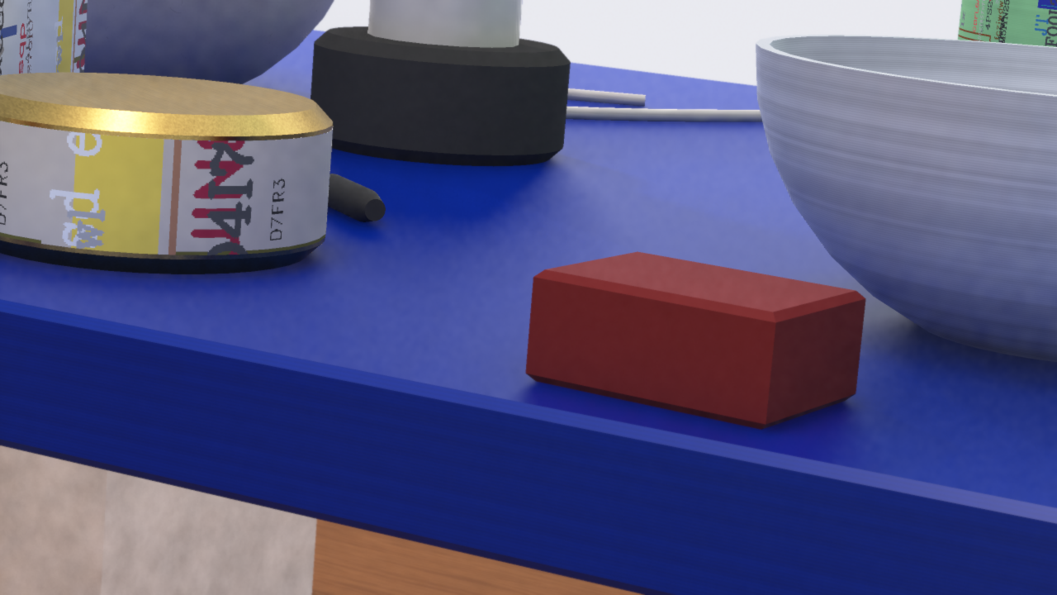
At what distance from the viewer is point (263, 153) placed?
542 millimetres

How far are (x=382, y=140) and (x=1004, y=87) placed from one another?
0.214 m

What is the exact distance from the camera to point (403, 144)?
0.751m

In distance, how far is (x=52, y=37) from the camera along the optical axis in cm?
65.3

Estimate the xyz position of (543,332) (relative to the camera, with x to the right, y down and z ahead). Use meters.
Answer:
(0.003, 0.006, 0.459)

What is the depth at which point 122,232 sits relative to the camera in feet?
1.749

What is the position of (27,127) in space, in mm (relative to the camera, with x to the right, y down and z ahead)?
(-108, -36, 534)

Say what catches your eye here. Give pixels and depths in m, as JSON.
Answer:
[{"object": "block", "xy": [695, 338], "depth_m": 0.442}, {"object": "can", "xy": [160, 173], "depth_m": 0.532}]

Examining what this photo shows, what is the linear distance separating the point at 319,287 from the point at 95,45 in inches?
13.08

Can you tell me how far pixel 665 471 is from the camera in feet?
1.414

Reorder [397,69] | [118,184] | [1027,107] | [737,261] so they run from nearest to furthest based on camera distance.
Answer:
[1027,107] < [118,184] < [737,261] < [397,69]

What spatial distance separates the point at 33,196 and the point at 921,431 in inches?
8.01

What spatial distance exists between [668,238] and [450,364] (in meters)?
0.185

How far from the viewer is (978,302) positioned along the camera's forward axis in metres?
0.506

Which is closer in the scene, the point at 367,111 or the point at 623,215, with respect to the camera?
the point at 623,215

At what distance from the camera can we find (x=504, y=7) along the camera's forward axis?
76.9 cm

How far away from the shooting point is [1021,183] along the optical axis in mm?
481

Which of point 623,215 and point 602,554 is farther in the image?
point 623,215
